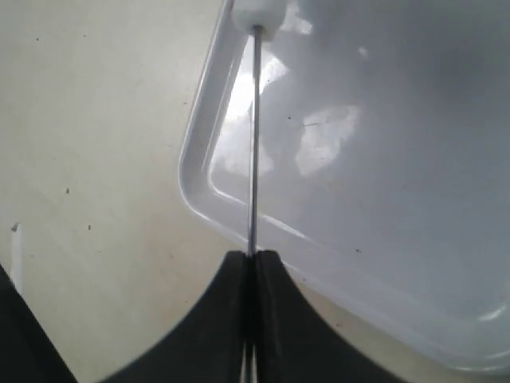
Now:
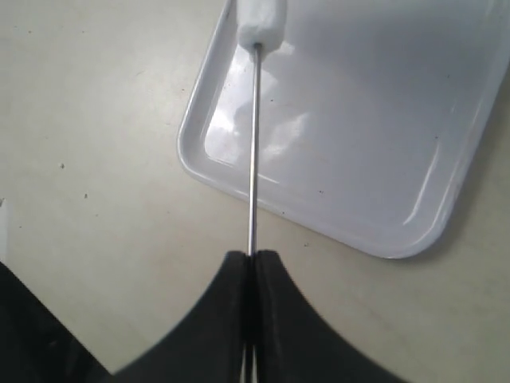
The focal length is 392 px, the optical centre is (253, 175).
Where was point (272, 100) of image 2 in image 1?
[289, 117]
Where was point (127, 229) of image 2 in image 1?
[128, 272]
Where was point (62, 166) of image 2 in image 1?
[67, 191]
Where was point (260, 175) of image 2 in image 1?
[275, 220]
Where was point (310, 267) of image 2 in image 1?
hidden
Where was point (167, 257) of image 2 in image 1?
[169, 313]
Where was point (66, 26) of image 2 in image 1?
[70, 30]
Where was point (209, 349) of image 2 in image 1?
on the gripper
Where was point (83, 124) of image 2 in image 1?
[86, 143]
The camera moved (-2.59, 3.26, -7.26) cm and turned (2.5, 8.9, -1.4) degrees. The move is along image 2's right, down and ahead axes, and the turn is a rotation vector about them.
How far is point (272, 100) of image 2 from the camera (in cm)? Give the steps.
Match in image 1: (289, 117)
Lens distortion: small
Corrected for the turn = (289, 117) rotated by (-2.5, -8.9, 1.4) degrees = (229, 135)
Disparity in x = 229 - 272 = -43 px
Pixels from centre = 229 - 253 = -24 px
Depth = (focal length * move right - pixels from centre * move ahead) / disparity = (392 * (-2.59) - (-24) * (-7.26)) / (-43) = (-1015.28 - 174.24) / (-43) = -1189.52 / (-43) = 27.7 cm
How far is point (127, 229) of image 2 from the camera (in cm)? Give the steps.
Match in image 1: (128, 272)
Lens distortion: small
Corrected for the turn = (128, 272) rotated by (-2.5, -8.9, 1.4) degrees = (52, 293)
Disparity in x = 52 - 127 = -75 px
Pixels from centre = 52 - 253 = -201 px
Depth = (focal length * move right - pixels from centre * move ahead) / disparity = (392 * (-2.59) - (-201) * (-7.26)) / (-75) = (-1015.28 - 1459.26) / (-75) = -2474.54 / (-75) = 33.0 cm
